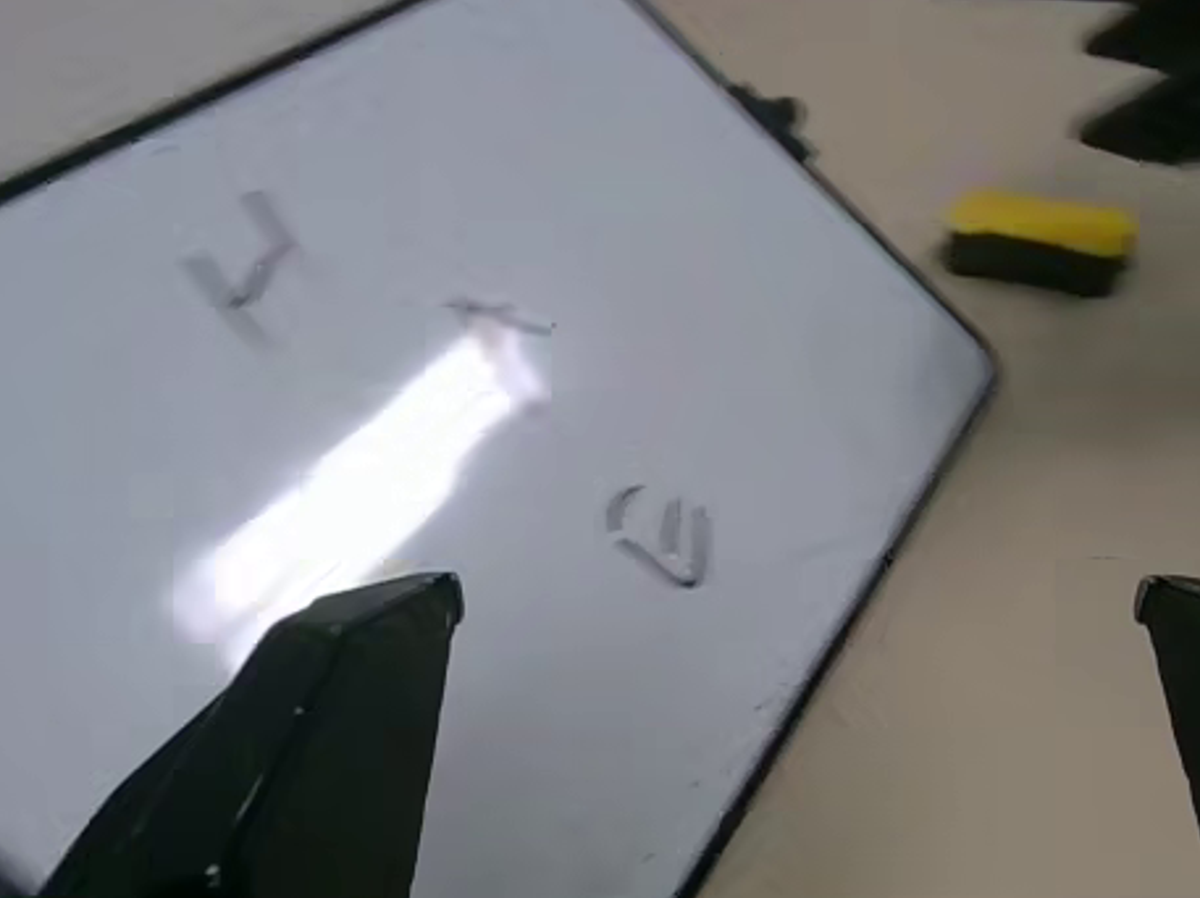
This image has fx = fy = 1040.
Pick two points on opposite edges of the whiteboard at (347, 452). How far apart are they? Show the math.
Real span ≈ 19.4 cm
Endpoints: (15, 200), (758, 763)
Apparent span = √((758 - 15)² + (763 - 200)²) = 932 px
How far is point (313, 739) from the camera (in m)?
0.068
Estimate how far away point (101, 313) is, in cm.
20.3
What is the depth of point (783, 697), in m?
0.248
